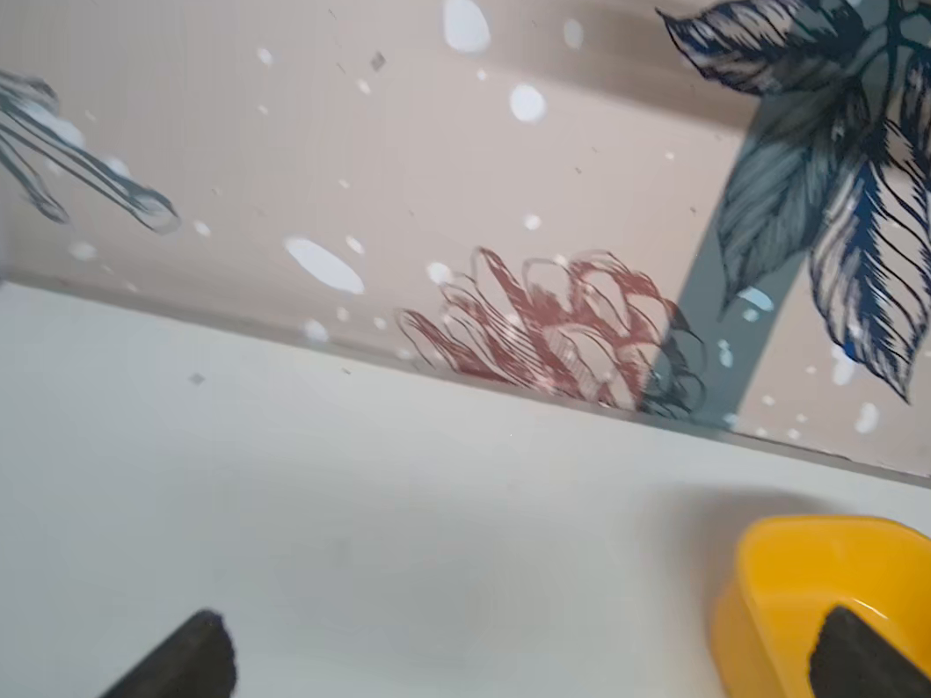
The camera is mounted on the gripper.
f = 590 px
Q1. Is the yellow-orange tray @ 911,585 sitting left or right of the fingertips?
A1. right

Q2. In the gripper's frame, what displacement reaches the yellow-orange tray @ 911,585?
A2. Right by 24.0 cm; down by 22.1 cm; forward by 18.5 cm.

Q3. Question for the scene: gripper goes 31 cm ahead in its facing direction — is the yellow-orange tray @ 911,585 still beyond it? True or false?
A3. False.

